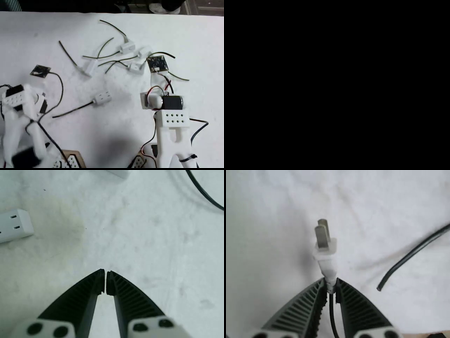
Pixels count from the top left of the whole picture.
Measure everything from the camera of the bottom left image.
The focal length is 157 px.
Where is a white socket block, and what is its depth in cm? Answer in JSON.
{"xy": [15, 224], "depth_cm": 17.2}
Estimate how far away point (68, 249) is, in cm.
19.9
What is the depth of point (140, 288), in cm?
20.7
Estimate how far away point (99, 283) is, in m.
0.12
